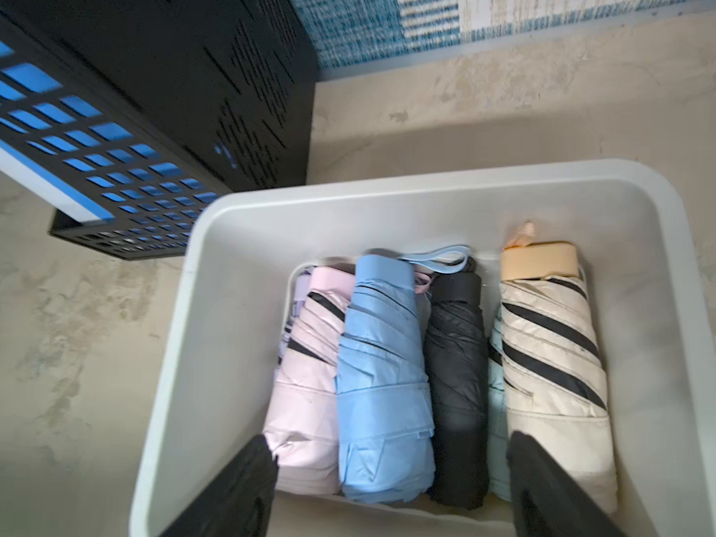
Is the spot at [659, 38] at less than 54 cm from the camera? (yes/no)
Yes
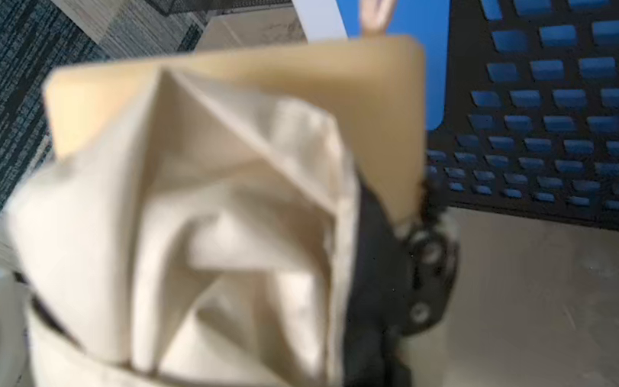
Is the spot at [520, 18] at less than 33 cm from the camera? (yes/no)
Yes
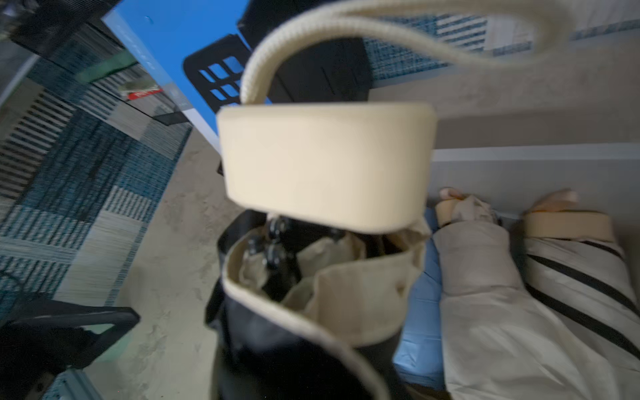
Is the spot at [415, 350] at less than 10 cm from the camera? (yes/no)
No
